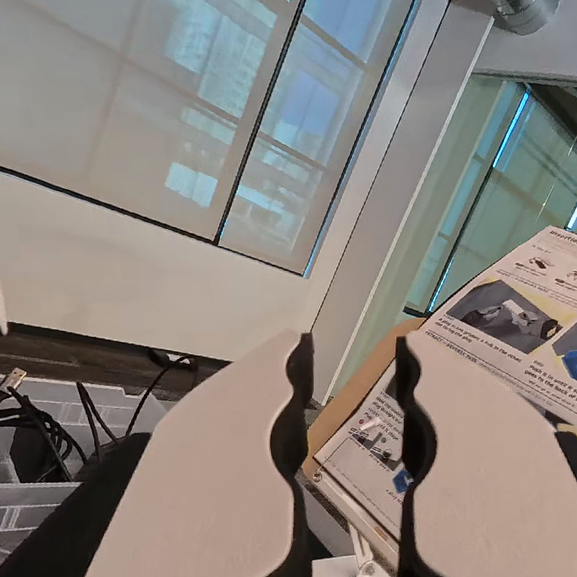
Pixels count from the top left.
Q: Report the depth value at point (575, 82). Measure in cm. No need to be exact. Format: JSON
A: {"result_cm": 310}
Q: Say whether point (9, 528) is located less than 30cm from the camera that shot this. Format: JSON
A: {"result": false}
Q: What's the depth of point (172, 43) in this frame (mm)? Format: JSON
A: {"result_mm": 3113}
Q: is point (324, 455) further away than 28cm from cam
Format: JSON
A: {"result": true}
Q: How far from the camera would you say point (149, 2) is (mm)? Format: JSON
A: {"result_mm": 3016}
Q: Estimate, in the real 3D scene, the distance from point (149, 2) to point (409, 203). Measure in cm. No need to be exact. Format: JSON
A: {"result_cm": 175}
